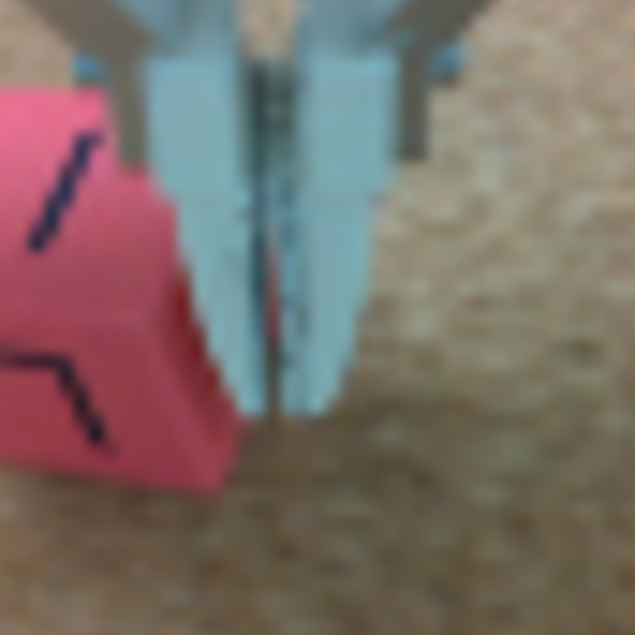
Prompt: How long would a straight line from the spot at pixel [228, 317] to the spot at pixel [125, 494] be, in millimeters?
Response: 41 millimeters

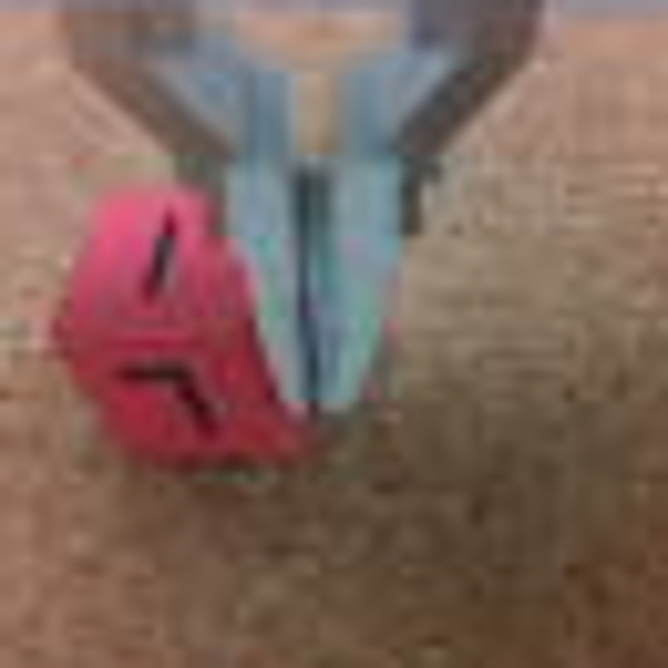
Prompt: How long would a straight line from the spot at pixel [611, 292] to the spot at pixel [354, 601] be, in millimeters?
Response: 85 millimeters

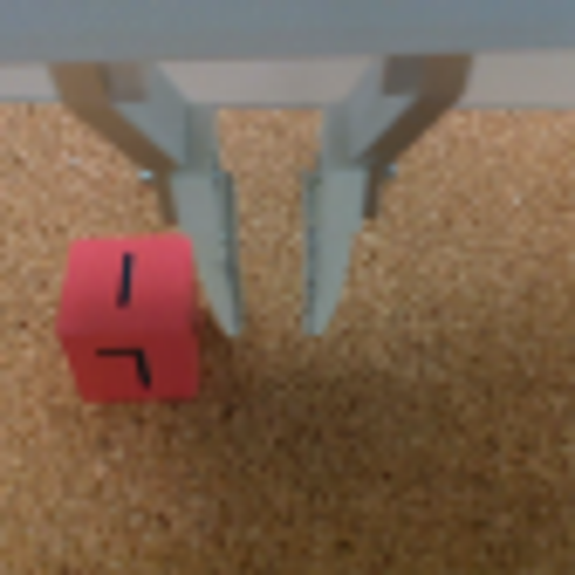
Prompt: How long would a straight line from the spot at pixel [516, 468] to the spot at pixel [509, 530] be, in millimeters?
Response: 18 millimeters

